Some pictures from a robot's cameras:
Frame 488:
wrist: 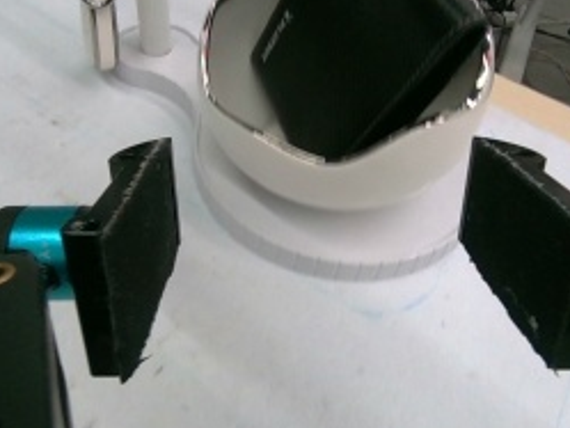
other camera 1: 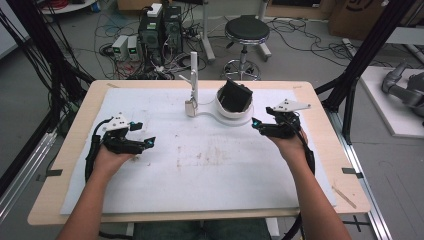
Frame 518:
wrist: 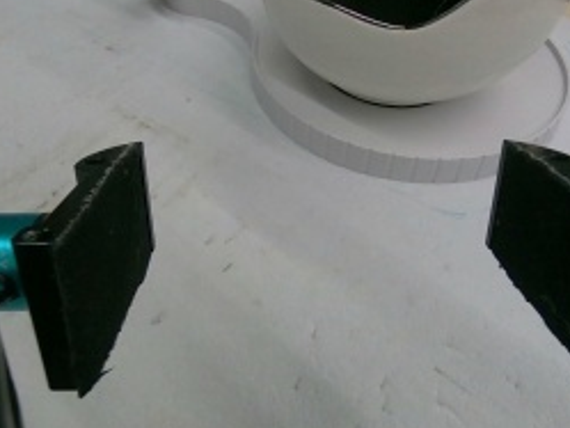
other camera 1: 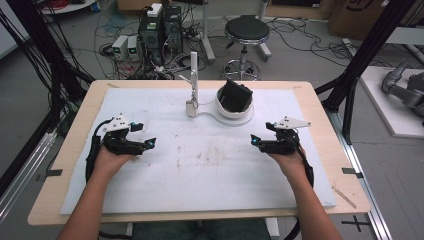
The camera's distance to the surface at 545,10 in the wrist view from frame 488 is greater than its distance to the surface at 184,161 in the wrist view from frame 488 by 1603mm.
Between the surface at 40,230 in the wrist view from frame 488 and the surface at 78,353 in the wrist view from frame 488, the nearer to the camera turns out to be the surface at 40,230 in the wrist view from frame 488.
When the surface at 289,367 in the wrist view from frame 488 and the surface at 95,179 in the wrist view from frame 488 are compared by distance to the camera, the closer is the surface at 289,367 in the wrist view from frame 488.
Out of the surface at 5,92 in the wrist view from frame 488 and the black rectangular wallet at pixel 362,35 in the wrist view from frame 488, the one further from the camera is the surface at 5,92 in the wrist view from frame 488.
